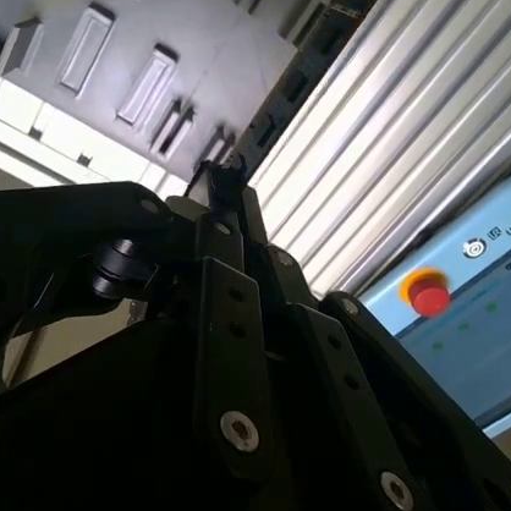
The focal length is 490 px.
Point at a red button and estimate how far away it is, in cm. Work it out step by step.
Position in the image: (428, 296)
Opposite edges: (420, 279), (438, 314)
Span in the image = √((438 − 420)² + (314 − 279)²) = 39 px
Actual span ≈ 3.0 cm
Distance = focal length × actual span ÷ span in the image = 490 × 3.0 ÷ 39 = 37.7 cm
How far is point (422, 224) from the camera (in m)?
0.39
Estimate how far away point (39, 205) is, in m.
0.09
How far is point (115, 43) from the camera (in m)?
0.32
